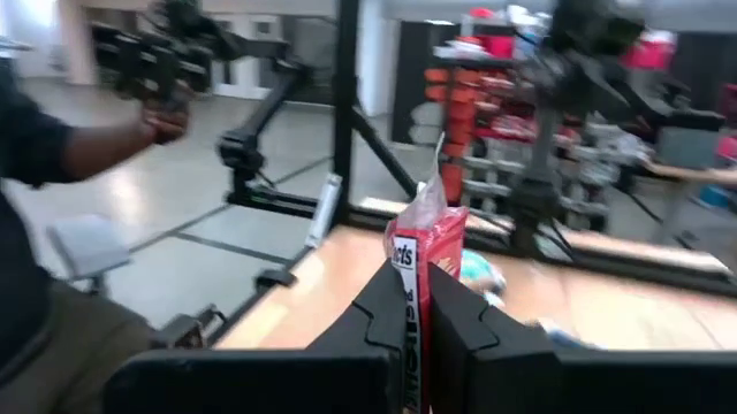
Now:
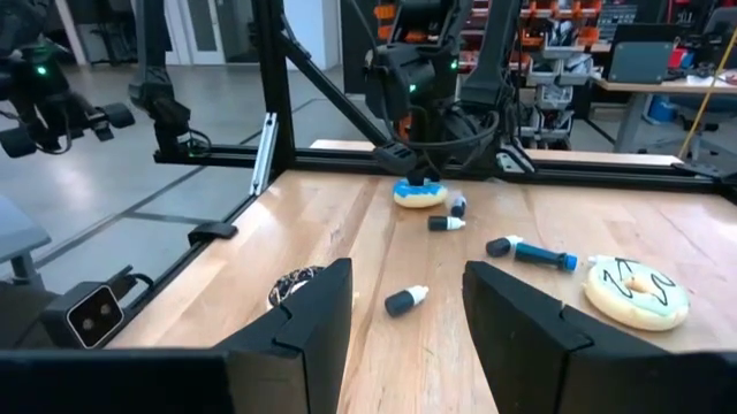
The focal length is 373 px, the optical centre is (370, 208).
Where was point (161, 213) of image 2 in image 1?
[204, 236]
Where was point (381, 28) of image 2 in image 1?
[430, 87]
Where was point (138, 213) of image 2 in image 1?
[184, 234]
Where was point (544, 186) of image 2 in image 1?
[579, 271]
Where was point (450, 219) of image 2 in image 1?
[488, 295]
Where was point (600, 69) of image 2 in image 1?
[645, 149]
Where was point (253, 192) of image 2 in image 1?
[311, 244]
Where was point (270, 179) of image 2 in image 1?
[326, 234]
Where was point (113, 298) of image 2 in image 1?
[200, 331]
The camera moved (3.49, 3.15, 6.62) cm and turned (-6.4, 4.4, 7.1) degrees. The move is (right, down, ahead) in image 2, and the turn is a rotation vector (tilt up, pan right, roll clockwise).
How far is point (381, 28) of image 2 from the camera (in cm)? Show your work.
Same point in image 1: (430, 87)
Lens distortion: small
Without the rotation = (430, 87) rotated by (6.4, -4.4, -7.1) degrees = (384, 35)
Shift in y = 35 - 28 = 7 px, too small to triangulate
Estimated depth ≈ 246.0 cm
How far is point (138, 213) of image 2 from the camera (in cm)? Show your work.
Same point in image 1: (184, 234)
Lens distortion: small
Without the rotation = (184, 234) rotated by (6.4, -4.4, -7.1) degrees = (150, 218)
Shift in x = 150 - 138 = 12 px
Pixels from centre = 150 - 370 = -220 px
Depth = (focal length * move right - pixels from centre * move ahead) / shift = (373 * 3.49 - (-220) * 6.62) / 12 = (1301.77 - (-1456.4)) / 12 = 2758.17 / 12 = 229.8 cm
